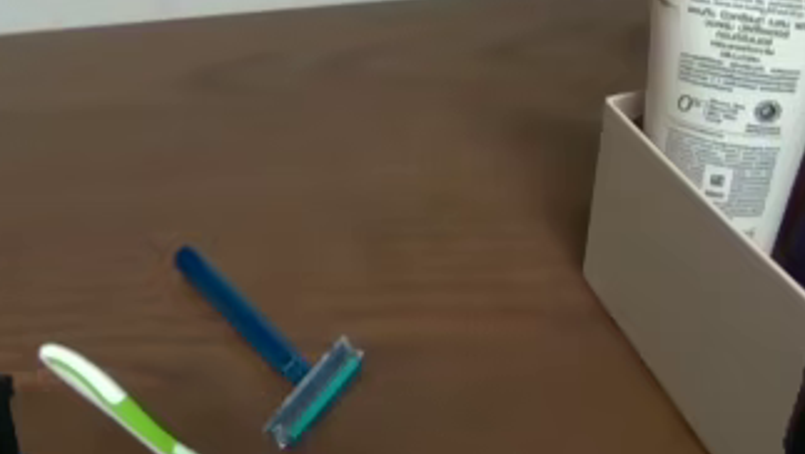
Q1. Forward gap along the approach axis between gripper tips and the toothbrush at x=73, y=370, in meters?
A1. 0.163 m.

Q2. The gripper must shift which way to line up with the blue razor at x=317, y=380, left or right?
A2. Left.

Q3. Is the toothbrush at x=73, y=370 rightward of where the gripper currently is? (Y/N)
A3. N.

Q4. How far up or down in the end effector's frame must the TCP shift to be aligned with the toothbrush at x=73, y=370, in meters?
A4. 0.147 m down.

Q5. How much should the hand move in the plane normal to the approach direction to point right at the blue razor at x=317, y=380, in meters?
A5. 0.027 m left, then 0.147 m down.

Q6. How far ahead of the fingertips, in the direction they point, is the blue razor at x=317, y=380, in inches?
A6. 6.3 in.

